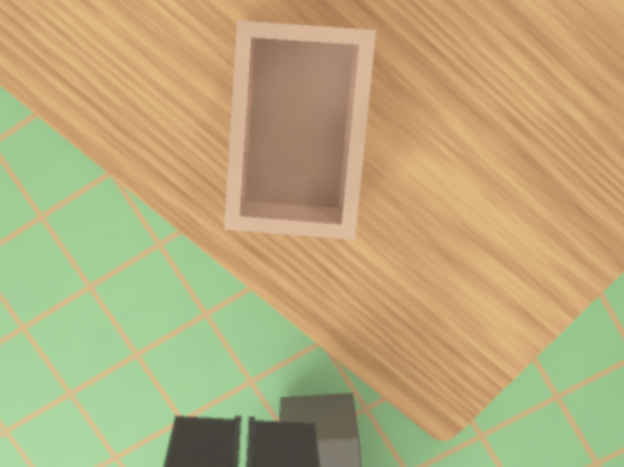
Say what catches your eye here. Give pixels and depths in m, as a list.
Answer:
- tray [297,129]: 0.425 m

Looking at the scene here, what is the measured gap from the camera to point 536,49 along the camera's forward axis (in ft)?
1.378

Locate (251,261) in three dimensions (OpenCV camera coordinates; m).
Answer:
(-0.035, 0.016, 0.446)

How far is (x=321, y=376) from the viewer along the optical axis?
46.5 centimetres

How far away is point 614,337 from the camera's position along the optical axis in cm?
46.1

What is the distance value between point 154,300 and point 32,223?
0.275 feet

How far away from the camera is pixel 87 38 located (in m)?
0.414

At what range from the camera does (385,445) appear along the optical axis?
47.7cm

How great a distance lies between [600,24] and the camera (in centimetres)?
41.7

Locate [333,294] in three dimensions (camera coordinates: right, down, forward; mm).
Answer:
(12, 35, 452)

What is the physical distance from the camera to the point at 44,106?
42.3 centimetres

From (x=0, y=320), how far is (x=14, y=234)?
54 mm

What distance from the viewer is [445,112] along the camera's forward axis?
427 mm
